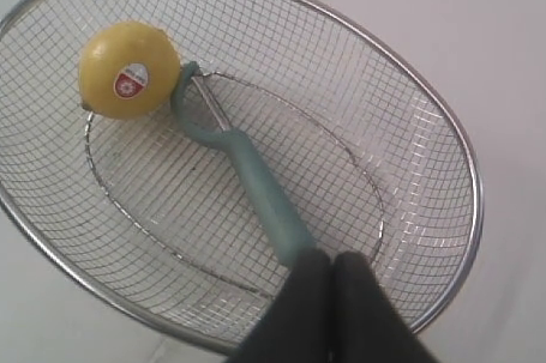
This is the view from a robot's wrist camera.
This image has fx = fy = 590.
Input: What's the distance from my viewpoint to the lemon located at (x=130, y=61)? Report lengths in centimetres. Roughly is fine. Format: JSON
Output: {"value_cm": 34}
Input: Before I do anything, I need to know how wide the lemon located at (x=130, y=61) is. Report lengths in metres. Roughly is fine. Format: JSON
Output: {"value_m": 0.06}
